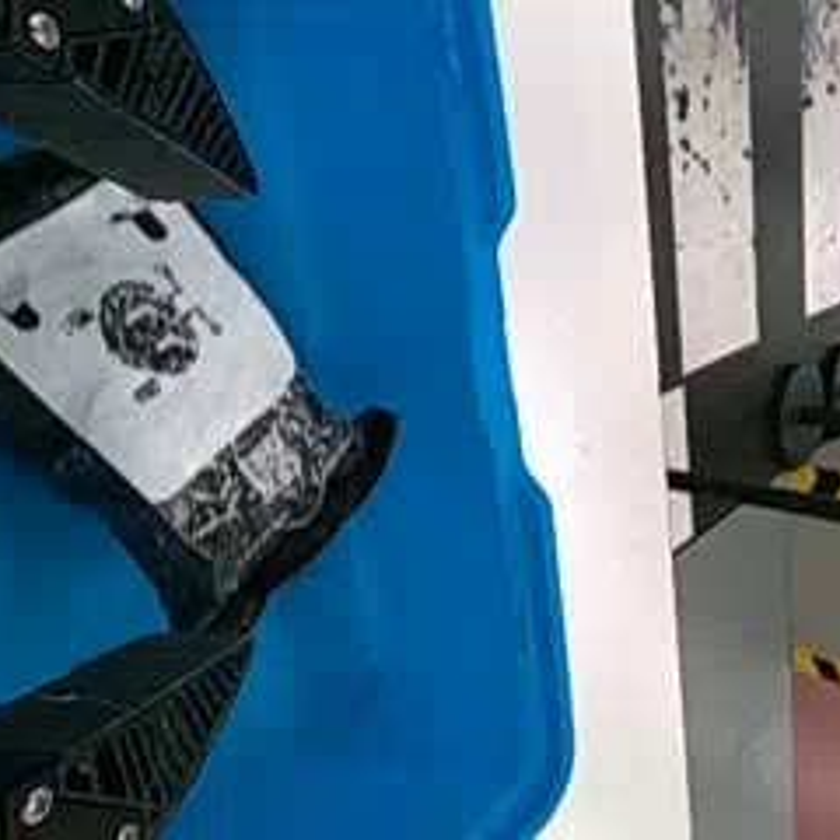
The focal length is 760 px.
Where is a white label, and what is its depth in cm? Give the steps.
Pixel: (117, 313)
Edge pixels: (40, 225), (232, 438)
Size in pixels = sqrt((232 - 40)**2 + (438 - 225)**2) = 287 px
Actual size ~ 6.4 cm
Distance from the camera = focal length * actual size / size in pixels = 760 * 6.4 / 287 = 16.9 cm
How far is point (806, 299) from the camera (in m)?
2.37
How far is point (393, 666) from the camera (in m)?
0.29
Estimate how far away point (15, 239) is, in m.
0.17
